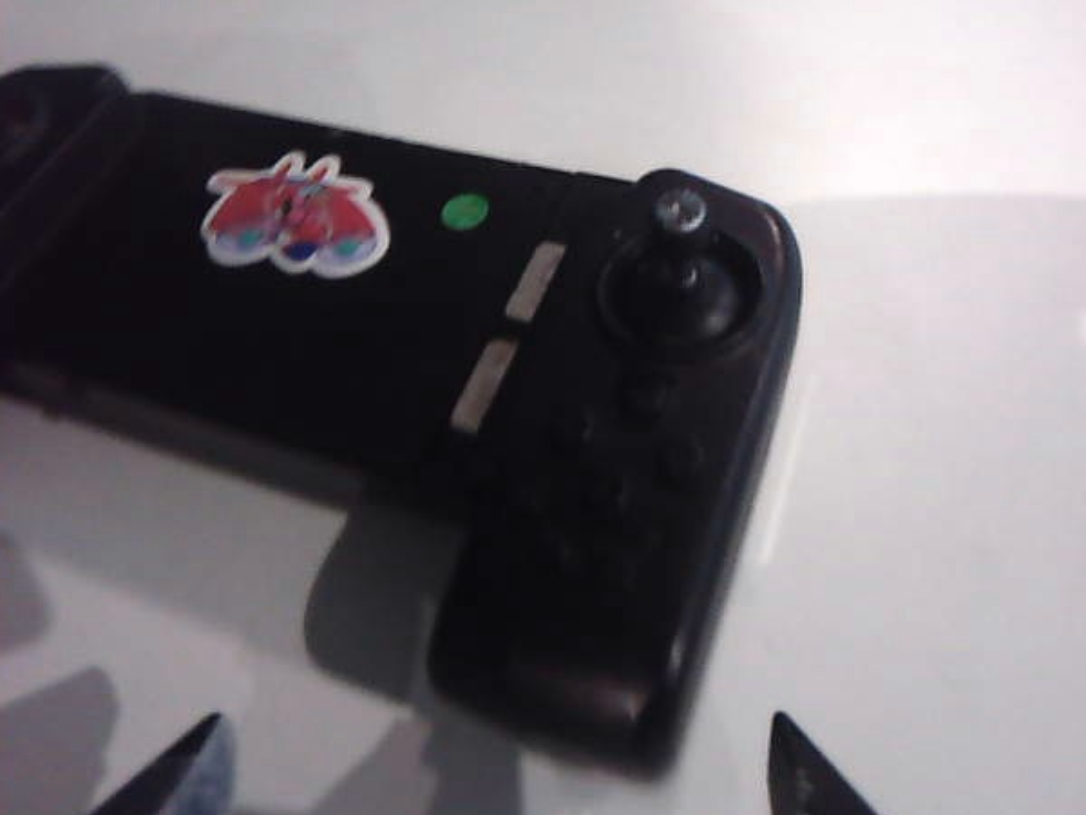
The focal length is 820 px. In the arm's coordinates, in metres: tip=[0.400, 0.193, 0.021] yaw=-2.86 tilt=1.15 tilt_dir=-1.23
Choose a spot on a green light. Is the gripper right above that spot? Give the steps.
Green light: at (466, 209)
Where the gripper would land: (569, 800)
Gap right in the image: about -0.020 m
Gap up in the image: about 0.109 m
Image right, in the arm's axes = (cos(yaw), sin(yaw)) = (cos(-2.86), sin(-2.86)) = (-0.961, -0.278)
Image up, in the arm's axes = (-sin(yaw), cos(yaw)) = (0.278, -0.961)
Move = gap right * image right + gap up * image up = -0.020 * (-0.961, -0.278) + 0.109 * (0.278, -0.961) = (0.050, -0.099) m
Target = tip + move = (0.400, 0.193) + (0.050, -0.099) = (0.450, 0.094) m
Distance to move = sqrt(0.050^2 + (-0.099)^2) = 0.111 m
Lined up (within 0.02 m)? 0.111 >= 0.02, so no
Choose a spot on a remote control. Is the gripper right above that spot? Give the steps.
Remote control: at (547, 354)
Where the gripper would land: (569, 800)
Gap right in the image: about 0.001 m
Gap up in the image: about 0.064 m
Image right, in the arm's axes = (cos(yaw), sin(yaw)) = (cos(-2.86), sin(-2.86)) = (-0.961, -0.278)
Image up, in the arm's axes = (-sin(yaw), cos(yaw)) = (0.278, -0.961)
Move = gap right * image right + gap up * image up = 0.001 * (-0.961, -0.278) + 0.064 * (0.278, -0.961) = (0.017, -0.062) m
Target = tip + move = (0.400, 0.193) + (0.017, -0.062) = (0.417, 0.131) m
Distance to move = sqrt(0.017^2 + (-0.062)^2) = 0.064 m
Lined up (within 0.02 m)? 0.064 >= 0.02, so no
